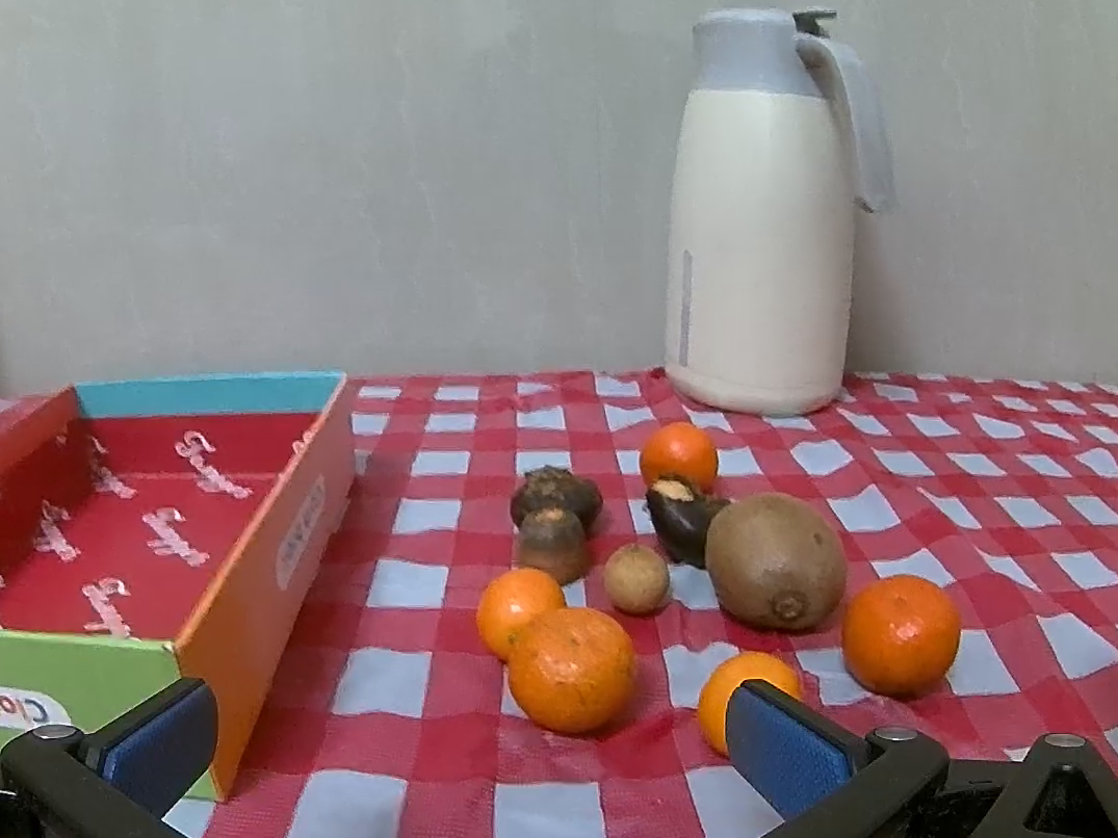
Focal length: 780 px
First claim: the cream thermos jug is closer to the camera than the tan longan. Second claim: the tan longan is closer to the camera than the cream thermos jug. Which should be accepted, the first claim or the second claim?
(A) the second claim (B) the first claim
(A) the second claim
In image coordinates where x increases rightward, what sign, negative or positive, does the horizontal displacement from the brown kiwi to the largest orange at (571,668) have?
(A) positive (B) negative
(B) negative
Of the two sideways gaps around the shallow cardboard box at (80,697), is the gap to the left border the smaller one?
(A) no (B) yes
(B) yes
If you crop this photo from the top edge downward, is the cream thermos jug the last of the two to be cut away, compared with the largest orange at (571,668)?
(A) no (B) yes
(A) no
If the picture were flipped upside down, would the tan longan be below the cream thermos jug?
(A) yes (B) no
(B) no
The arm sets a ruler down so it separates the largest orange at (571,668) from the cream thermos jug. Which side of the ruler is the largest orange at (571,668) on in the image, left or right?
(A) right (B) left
(B) left
